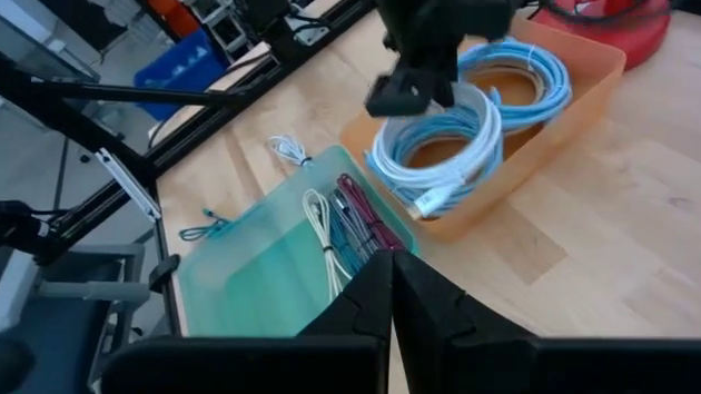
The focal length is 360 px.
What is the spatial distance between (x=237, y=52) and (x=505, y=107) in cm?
219.1

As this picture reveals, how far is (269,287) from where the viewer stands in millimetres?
460

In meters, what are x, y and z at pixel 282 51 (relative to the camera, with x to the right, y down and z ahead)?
(-0.128, -0.272, 0.680)

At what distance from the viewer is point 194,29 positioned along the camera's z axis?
2.519 m

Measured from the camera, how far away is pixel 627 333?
0.934 feet

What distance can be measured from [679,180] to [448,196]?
0.209 meters

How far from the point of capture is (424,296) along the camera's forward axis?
0.073 metres

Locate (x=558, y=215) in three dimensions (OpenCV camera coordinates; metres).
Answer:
(0.205, 0.018, 0.354)

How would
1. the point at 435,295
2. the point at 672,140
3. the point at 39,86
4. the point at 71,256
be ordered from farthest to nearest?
1. the point at 71,256
2. the point at 39,86
3. the point at 672,140
4. the point at 435,295

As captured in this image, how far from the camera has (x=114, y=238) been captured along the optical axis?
2.097 m

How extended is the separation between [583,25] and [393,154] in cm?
27.6

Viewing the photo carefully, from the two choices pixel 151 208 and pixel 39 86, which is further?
pixel 151 208

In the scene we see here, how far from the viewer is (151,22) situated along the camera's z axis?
241.6cm

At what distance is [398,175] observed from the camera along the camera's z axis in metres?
0.358

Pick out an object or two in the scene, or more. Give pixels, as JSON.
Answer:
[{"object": "orange bin", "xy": [578, 100]}]

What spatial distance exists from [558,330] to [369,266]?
29.3cm

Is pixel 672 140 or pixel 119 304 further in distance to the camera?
pixel 119 304

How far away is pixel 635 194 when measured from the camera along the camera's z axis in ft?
1.096
